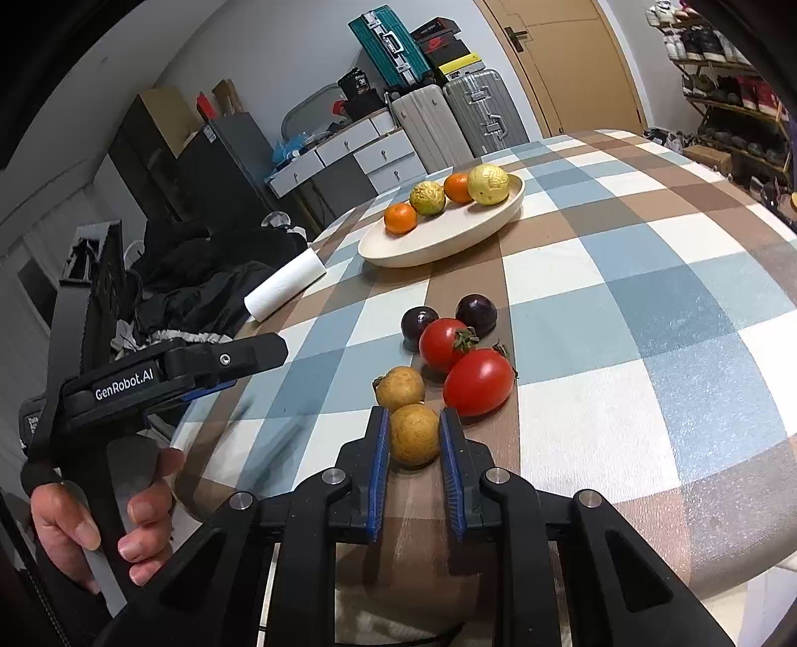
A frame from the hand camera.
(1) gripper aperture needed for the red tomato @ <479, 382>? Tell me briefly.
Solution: 3.5 cm, roughly.
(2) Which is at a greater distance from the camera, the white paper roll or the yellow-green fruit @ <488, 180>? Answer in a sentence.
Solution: The farther one is the white paper roll.
